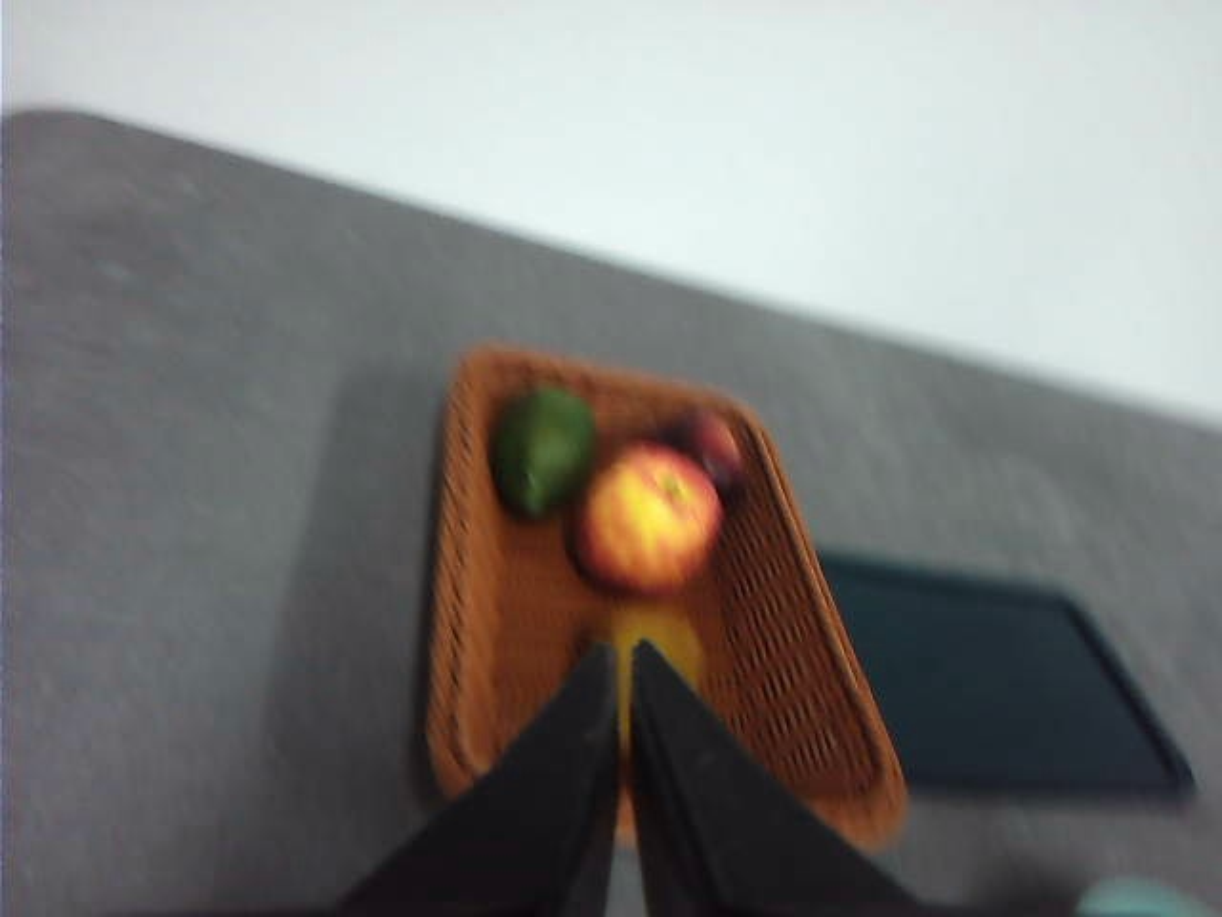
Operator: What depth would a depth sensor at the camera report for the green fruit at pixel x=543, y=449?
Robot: 17.6 inches
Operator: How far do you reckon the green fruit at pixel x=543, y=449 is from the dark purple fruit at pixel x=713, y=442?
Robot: 3.8 inches
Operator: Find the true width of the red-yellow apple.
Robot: 2.7 inches
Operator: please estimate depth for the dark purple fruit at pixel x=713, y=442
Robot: 18.8 inches
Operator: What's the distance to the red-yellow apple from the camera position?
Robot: 16.3 inches
